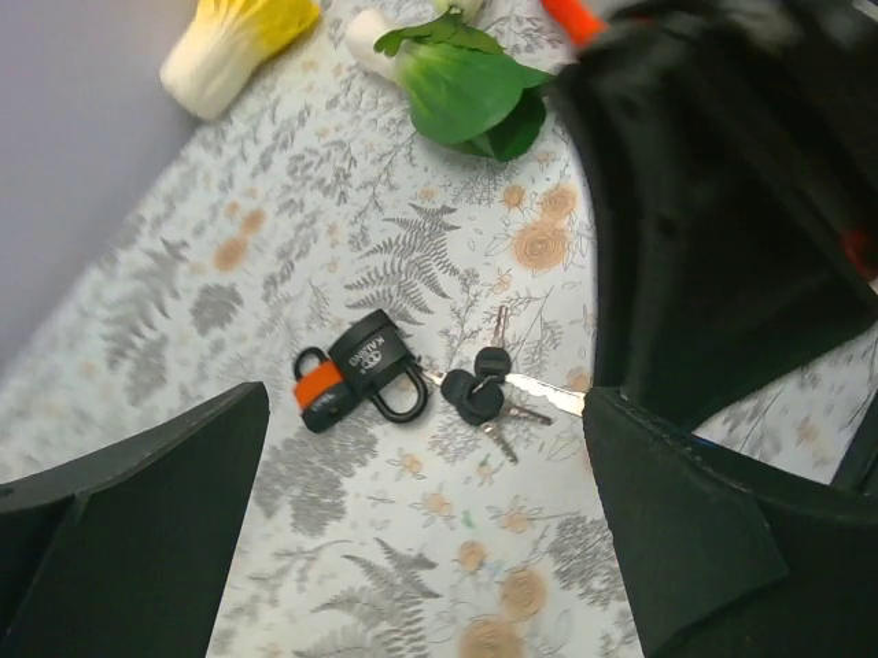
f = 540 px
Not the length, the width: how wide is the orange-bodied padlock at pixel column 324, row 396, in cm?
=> Something like 4.0 cm.
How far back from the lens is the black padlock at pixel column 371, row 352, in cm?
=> 41.3 cm.
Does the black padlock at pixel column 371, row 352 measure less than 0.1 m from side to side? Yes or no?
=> Yes.
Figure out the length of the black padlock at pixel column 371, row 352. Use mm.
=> It's 88 mm long.
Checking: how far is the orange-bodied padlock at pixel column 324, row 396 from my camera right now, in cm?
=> About 41.4 cm from the camera.
